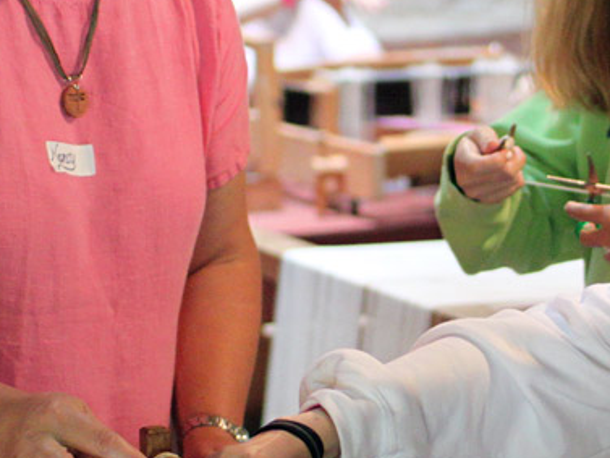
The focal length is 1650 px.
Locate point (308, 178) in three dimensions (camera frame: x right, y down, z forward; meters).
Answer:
(0.01, -0.13, 4.34)

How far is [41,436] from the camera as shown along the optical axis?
118 centimetres

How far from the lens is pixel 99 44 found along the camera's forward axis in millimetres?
1488

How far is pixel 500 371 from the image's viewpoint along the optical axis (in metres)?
1.50

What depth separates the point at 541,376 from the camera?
1512 mm

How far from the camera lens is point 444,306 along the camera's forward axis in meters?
2.65

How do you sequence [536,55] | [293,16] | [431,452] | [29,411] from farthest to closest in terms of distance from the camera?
[293,16] > [536,55] > [431,452] > [29,411]

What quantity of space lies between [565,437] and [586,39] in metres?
0.59

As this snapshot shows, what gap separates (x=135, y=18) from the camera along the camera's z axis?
1.52m

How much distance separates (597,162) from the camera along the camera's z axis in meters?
1.98

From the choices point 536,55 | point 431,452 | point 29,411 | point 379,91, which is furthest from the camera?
point 379,91

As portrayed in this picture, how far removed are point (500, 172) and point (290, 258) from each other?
1.19 m

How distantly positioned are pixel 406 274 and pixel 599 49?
107 centimetres

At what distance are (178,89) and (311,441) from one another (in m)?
0.38

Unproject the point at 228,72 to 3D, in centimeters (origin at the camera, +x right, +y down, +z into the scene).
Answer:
(-7, -15, 160)

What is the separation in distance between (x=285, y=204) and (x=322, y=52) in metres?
1.33

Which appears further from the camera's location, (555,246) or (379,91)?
(379,91)

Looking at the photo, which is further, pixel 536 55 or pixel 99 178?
pixel 536 55

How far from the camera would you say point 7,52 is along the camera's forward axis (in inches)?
56.5

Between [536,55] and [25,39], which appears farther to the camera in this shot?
[536,55]

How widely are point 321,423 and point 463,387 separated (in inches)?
6.2

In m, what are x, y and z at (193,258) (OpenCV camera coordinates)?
(-0.11, 0.03, 1.65)

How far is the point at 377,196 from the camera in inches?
165
